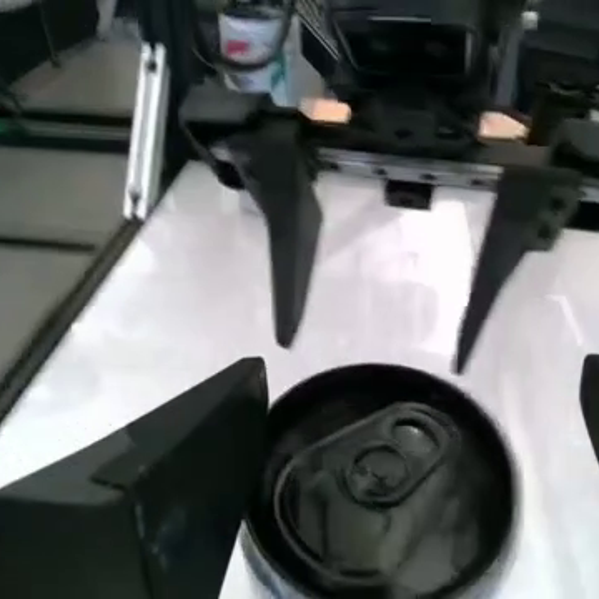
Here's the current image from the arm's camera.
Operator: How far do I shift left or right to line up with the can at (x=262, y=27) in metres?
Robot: 0.09 left
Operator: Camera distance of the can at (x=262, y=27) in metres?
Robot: 0.37
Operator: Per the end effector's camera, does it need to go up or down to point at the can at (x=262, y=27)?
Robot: up
